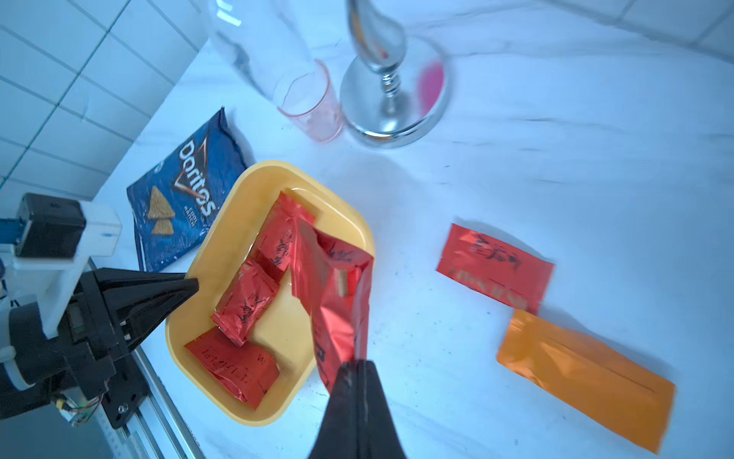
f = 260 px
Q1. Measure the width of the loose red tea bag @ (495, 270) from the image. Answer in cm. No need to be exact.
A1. That'd be about 6 cm.

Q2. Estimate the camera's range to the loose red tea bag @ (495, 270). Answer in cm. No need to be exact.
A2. It's roughly 27 cm from the lens.

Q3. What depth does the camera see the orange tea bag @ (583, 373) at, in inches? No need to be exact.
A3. Its depth is about 9 in.

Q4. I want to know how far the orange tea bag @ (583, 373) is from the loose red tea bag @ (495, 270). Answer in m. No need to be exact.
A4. Just about 0.11 m.

